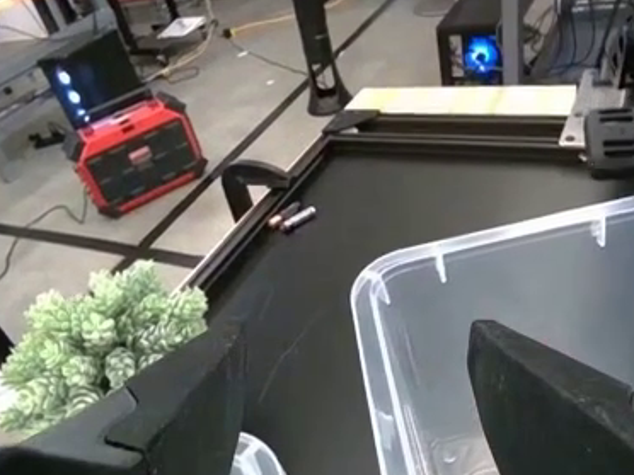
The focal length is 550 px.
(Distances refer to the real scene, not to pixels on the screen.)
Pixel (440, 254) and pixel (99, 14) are 369.7 centimetres apart.
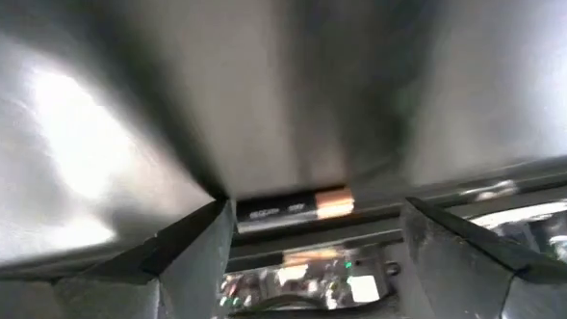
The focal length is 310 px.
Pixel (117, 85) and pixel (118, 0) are 1.7 centimetres apart.
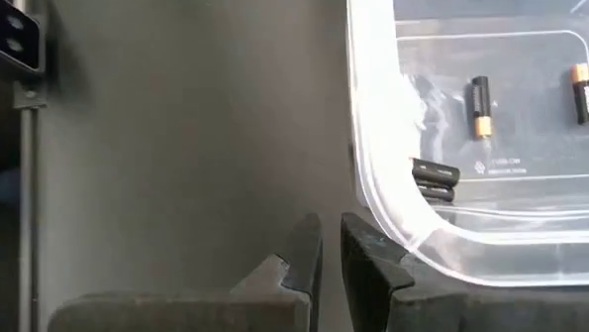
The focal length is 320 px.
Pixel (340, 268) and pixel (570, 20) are 25.9 centimetres apart.
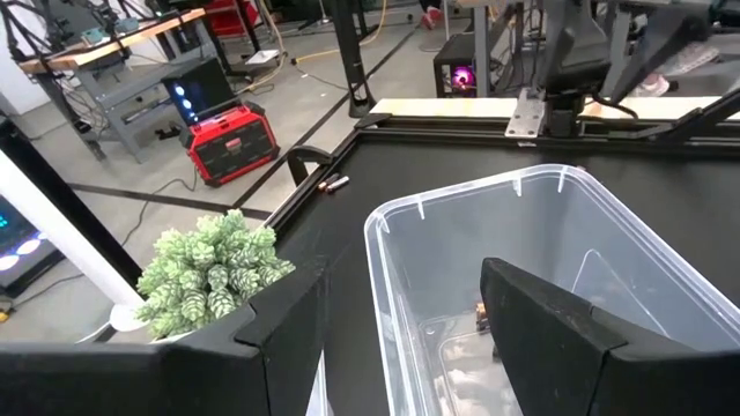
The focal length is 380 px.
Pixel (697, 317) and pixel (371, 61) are 385.9 centimetres apart.
